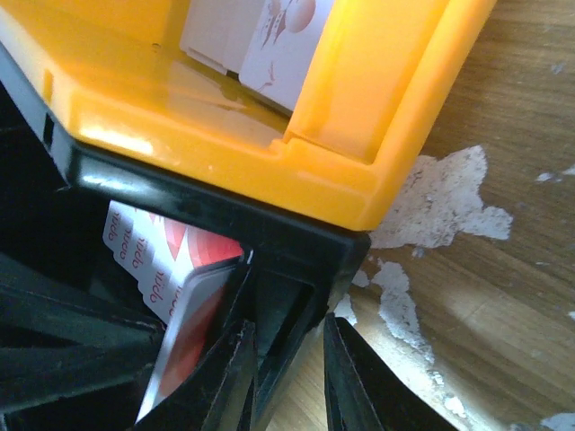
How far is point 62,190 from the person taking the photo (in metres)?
0.20

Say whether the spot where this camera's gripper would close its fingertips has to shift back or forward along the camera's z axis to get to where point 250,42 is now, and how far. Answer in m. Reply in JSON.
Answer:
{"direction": "forward", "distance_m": 0.039}

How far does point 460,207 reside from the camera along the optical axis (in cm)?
9.5

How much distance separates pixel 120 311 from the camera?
9.6 cm

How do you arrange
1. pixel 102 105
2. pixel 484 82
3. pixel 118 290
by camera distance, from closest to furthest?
pixel 102 105 < pixel 484 82 < pixel 118 290

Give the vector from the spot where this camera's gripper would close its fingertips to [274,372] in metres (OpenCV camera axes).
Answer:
(-0.005, 0.011, 0.004)

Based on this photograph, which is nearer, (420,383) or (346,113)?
(346,113)

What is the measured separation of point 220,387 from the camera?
6.0 cm

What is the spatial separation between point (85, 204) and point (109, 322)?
0.454 ft

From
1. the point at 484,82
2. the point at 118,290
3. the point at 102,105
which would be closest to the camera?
the point at 102,105

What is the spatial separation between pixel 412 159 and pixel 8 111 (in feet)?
0.61

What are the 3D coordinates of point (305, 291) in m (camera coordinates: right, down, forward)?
(0.004, 0.018, 0.087)

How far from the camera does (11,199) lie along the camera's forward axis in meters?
0.18

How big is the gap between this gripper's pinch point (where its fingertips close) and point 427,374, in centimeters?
4.3

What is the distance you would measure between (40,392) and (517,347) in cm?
12.9

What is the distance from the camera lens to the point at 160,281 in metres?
0.16

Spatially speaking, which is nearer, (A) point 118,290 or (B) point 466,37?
(B) point 466,37

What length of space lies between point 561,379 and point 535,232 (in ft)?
0.11

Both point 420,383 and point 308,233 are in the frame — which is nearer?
point 308,233

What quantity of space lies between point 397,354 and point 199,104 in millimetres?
92

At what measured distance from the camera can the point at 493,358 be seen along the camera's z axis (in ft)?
0.30

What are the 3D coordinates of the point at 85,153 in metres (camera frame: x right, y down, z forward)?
(-0.039, -0.012, 0.067)

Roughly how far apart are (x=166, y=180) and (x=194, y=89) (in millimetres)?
46

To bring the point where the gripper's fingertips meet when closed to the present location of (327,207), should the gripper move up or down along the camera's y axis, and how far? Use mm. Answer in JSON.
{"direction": "up", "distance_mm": 35}

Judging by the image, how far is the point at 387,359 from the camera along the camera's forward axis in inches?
4.35

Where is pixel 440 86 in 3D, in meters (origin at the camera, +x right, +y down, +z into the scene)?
(0.031, -0.027, 0.071)

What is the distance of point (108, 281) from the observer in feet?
0.60
